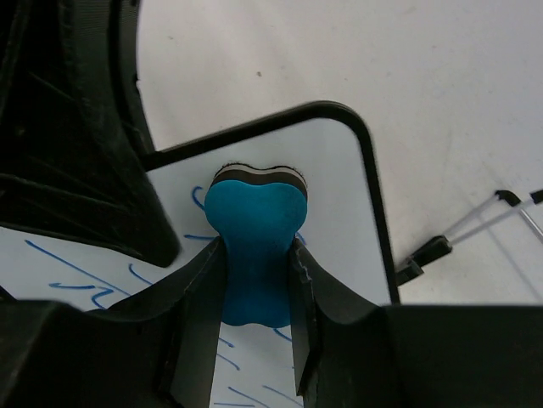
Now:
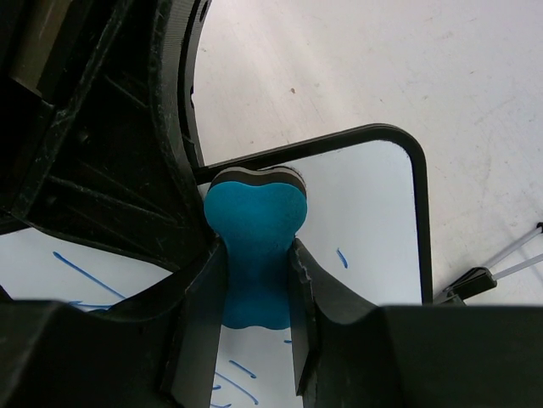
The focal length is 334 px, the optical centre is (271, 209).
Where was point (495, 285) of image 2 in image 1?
[449, 250]
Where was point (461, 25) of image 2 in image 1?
out of view
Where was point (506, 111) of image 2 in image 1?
[467, 84]
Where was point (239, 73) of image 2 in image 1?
[206, 59]
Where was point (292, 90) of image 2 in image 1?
[258, 74]
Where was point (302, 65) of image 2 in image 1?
[267, 48]
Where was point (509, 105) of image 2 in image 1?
[470, 78]
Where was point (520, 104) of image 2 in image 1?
[480, 76]
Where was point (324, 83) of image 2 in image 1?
[289, 65]
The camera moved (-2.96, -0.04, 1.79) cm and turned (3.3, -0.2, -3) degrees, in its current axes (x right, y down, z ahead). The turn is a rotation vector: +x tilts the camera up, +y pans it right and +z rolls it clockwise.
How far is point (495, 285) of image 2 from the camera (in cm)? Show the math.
Match in image 1: (449, 250)
Lens distortion: small
Without the rotation = (449, 250) rotated by (-3.3, 0.2, 3) degrees = (449, 279)
Disparity in x = 449 - 495 = -46 px
Pixels from centre = 449 - 271 = 178 px
Depth = (focal length * move right - pixels from centre * move ahead) / disparity = (334 * (-2.96) - 178 * 1.79) / (-46) = (-988.64 - 318.62) / (-46) = -1307.26 / (-46) = 28.4 cm
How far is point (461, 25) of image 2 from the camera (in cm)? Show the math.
Match in image 1: out of view, so can't triangulate
Estimated depth: about 40.6 cm
